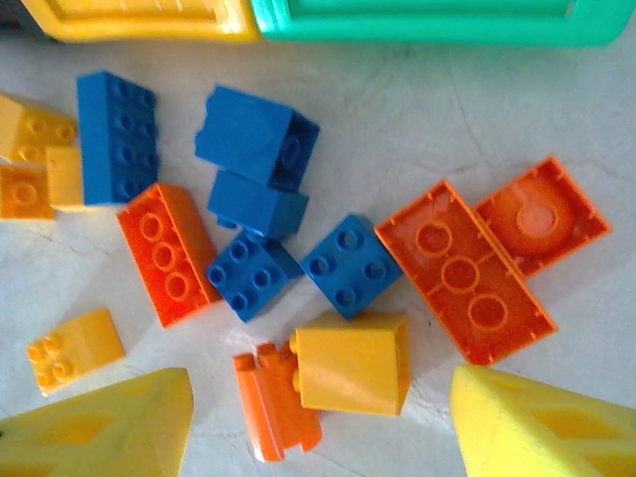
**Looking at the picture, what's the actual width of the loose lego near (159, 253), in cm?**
3.8

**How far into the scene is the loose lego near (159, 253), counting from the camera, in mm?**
190

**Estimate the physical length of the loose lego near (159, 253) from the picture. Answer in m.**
0.063

